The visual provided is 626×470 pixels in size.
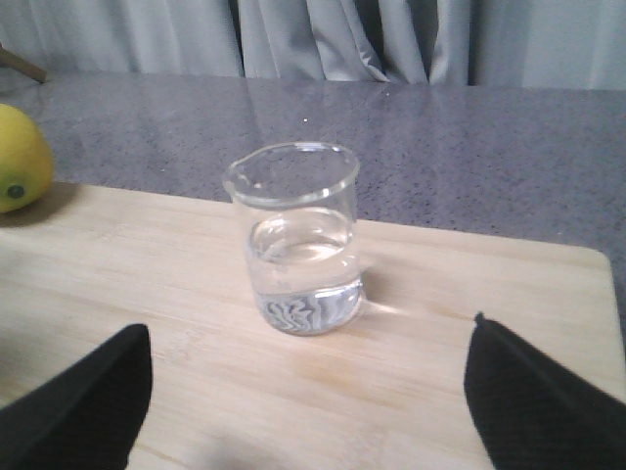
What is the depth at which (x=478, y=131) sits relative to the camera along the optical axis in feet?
1.30

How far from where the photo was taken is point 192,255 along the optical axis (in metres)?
0.24

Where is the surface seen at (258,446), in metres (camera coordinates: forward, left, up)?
(0.143, 0.017, -0.066)

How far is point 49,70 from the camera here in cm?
78.5

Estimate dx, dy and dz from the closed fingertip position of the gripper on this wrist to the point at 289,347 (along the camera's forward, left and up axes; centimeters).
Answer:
(6.0, 1.1, -1.3)

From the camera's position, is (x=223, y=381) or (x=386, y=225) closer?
(x=223, y=381)

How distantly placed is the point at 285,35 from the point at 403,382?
50.1 cm

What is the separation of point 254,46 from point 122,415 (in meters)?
0.57

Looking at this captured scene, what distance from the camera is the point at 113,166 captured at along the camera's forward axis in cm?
40.2

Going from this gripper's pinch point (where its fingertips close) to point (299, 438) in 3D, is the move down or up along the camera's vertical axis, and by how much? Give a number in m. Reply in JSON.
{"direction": "down", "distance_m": 0.032}

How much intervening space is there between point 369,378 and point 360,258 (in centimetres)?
7.1

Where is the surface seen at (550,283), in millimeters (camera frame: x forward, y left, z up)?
(194, -94, -24)

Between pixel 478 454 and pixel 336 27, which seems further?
pixel 336 27

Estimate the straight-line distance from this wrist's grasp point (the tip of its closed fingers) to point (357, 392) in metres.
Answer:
0.05

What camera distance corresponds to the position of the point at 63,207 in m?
0.30

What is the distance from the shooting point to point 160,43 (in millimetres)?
682

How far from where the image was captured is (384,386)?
0.16 m

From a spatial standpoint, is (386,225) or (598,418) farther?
(386,225)

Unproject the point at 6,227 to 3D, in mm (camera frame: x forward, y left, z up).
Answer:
(283, 182, -2)

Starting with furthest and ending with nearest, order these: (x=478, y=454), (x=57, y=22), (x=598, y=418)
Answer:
(x=57, y=22)
(x=478, y=454)
(x=598, y=418)

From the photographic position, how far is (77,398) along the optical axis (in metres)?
0.08

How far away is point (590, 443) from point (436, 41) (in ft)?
1.61

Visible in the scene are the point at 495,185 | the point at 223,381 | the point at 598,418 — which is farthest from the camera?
the point at 495,185

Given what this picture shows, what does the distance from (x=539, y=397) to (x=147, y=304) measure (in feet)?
0.55

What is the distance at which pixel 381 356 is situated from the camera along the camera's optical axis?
0.554 ft

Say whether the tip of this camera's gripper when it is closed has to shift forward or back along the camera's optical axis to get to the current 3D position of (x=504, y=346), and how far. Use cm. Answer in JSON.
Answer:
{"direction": "back", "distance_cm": 1.7}

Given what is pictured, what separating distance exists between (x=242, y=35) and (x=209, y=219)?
0.42 metres
